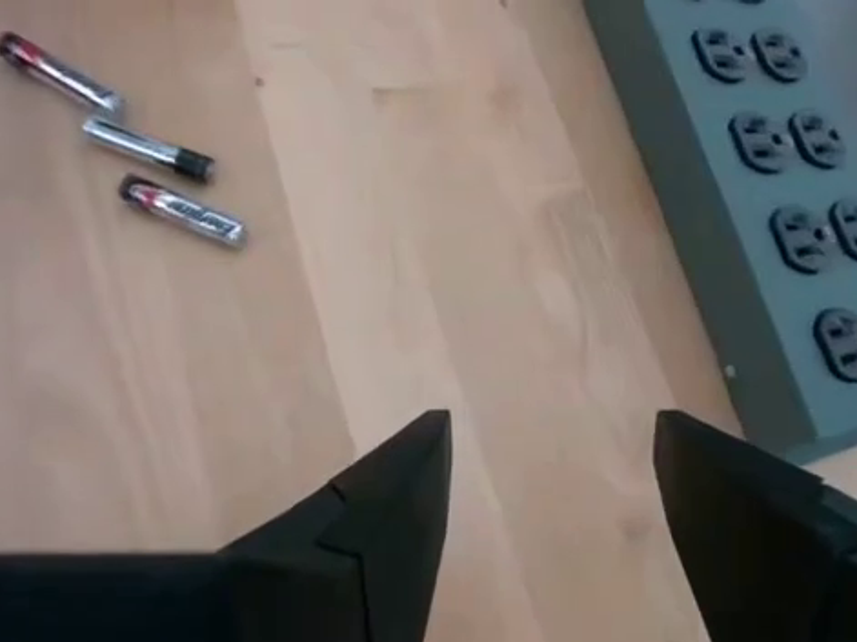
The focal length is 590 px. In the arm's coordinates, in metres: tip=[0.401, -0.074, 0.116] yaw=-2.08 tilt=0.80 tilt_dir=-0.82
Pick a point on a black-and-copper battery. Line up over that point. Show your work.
Black-and-copper battery: at (150, 197)
Where the gripper would land: (428, 500)
Offset right in the image ≈ -0.107 m
Offset up in the image ≈ 0.098 m
Image right, in the arm's axes = (cos(yaw), sin(yaw)) = (cos(-2.08), sin(-2.08)) = (-0.487, -0.873)
Image up, in the arm's axes = (-sin(yaw), cos(yaw)) = (0.873, -0.487)
Move = offset right * image right + offset up * image up = -0.107 * (-0.487, -0.873) + 0.098 * (0.873, -0.487) = (0.138, 0.046) m
New position = tip + move = (0.401, -0.074) + (0.138, 0.046) = (0.539, -0.028) m
Length of the move = sqrt(0.138^2 + 0.046^2) = 0.145 m
Lined up before moving (within 0.02 m)? 0.145 >= 0.02, so no
